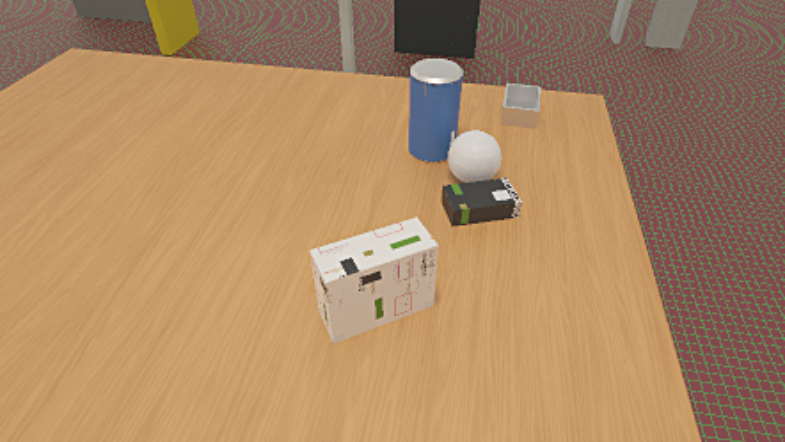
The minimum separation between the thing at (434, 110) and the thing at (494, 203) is 78 mm.
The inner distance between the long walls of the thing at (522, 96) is 46 mm.
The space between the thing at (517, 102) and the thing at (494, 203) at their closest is 169 mm.
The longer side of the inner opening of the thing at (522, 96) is 72 mm.
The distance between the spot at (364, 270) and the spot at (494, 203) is 219 mm.
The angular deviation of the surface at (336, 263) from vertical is 90°.
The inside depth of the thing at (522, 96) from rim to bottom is 26 mm.
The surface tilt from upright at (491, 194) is 90°.
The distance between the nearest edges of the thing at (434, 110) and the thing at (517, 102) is 96 mm.
